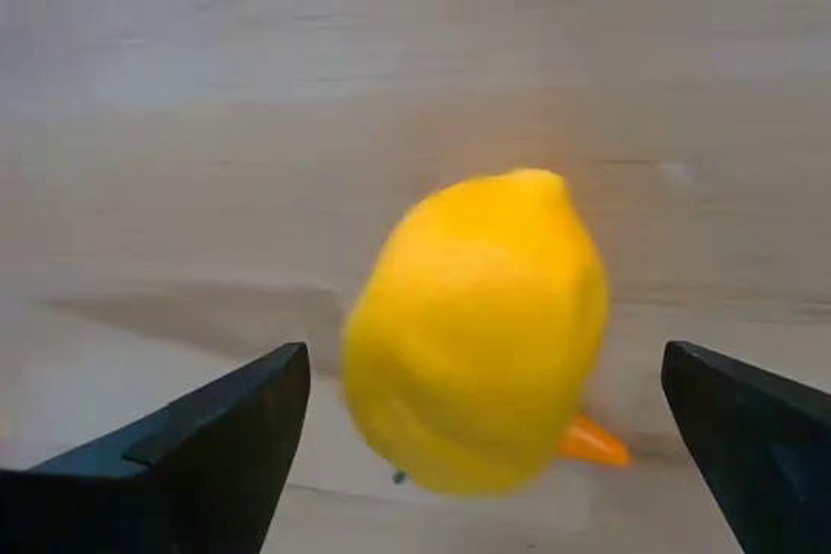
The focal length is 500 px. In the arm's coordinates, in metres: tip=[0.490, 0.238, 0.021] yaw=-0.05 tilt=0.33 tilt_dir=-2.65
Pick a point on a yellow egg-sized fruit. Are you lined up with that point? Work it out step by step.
Yellow egg-sized fruit: at (477, 333)
Where the gripper would land: (497, 364)
Error right in the image ≈ 0.000 m
Error up in the image ≈ 0.024 m
Image right, in the arm's axes = (cos(yaw), sin(yaw)) = (cos(-0.05), sin(-0.05)) = (0.999, -0.050)
Image up, in the arm's axes = (-sin(yaw), cos(yaw)) = (0.050, 0.999)
Move = error right × image right + error up × image up = 0.000 × (0.999, -0.050) + 0.024 × (0.050, 0.999) = (0.001, 0.024) m
Target = tip + move = (0.490, 0.238) + (0.001, 0.024) = (0.491, 0.262) m
Length of the move = √(0.001² + 0.024²) = 0.024 m
Lined up (within 0.02 m)? 0.024 ≥ 0.02, so no
